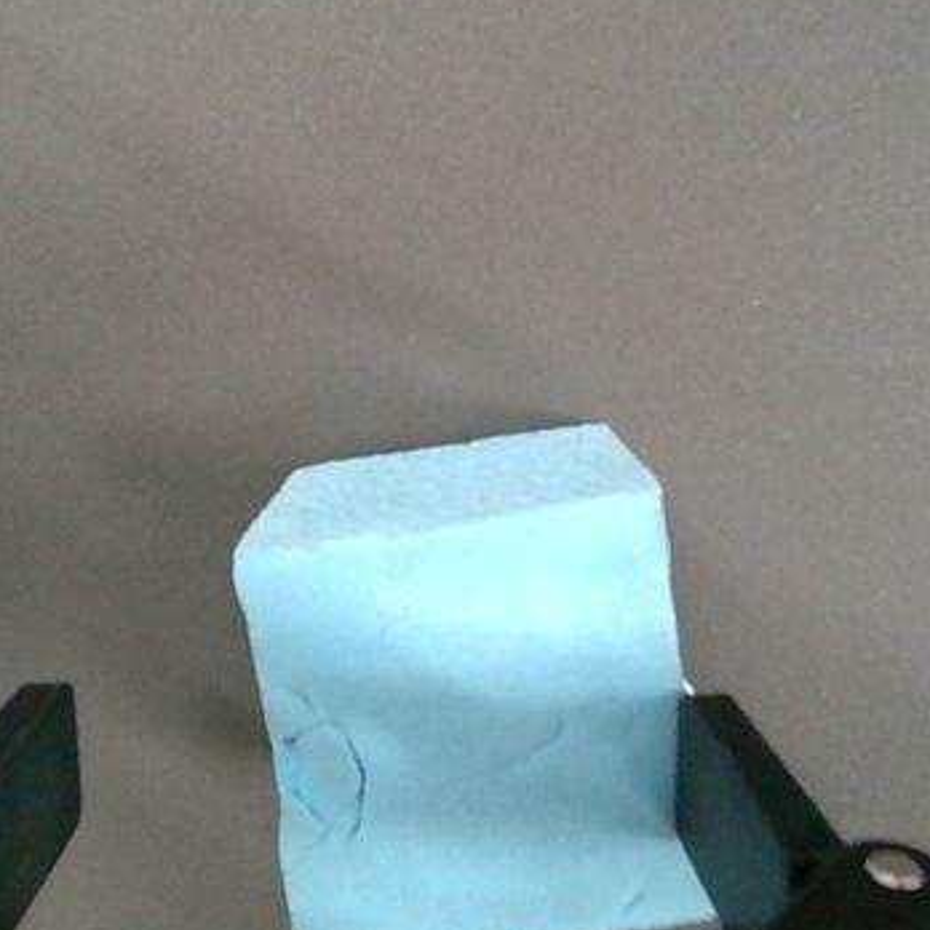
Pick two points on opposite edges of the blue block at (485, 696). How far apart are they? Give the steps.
Real span ≈ 5.7 cm
Endpoints: (268, 729), (680, 668)
Span in pixels = √((680 − 268)² + (729 − 668)²) = 416 px
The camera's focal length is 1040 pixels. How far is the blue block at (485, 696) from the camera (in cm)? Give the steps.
Distance from the camera = focal length × real span ÷ span in pixels = 1040 × 5.7 ÷ 416 = 14.2 cm
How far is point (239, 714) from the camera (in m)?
0.199
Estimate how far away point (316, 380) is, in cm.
19.2
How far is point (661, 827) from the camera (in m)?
0.142
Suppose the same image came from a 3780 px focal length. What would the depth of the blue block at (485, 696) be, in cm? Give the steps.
Distance from the camera = focal length × real span ÷ span in pixels = 3780 × 5.7 ÷ 416 = 51.8 cm
